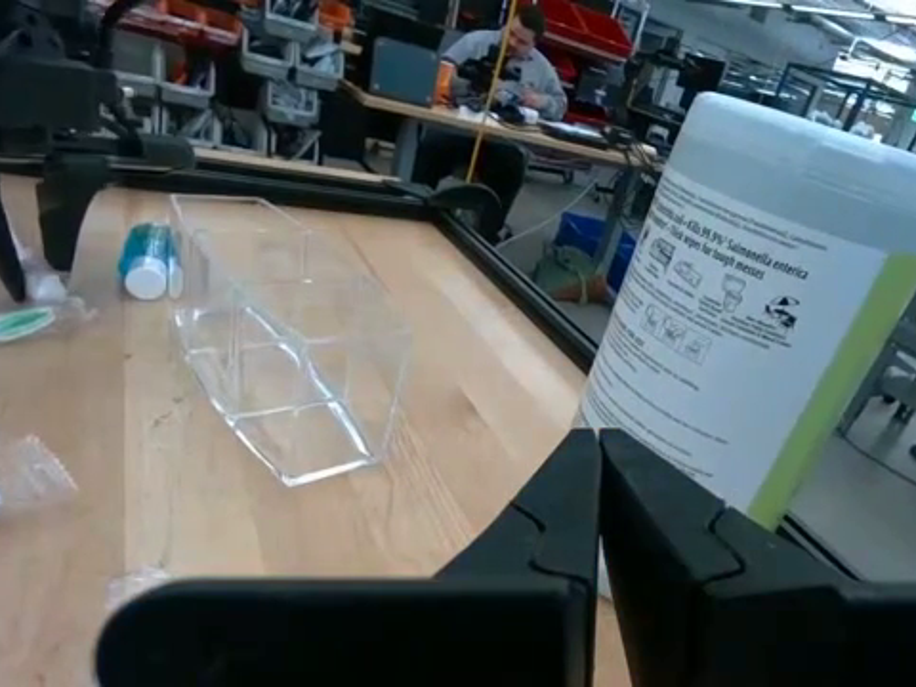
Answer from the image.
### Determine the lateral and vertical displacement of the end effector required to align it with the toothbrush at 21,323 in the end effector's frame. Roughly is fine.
The gripper should go 28 cm left and 5 cm down.

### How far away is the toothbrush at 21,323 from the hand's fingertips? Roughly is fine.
Around 36 cm, I'd say.

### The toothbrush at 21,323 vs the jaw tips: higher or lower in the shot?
In the shot, the toothbrush at 21,323 appears higher than the jaw tips.

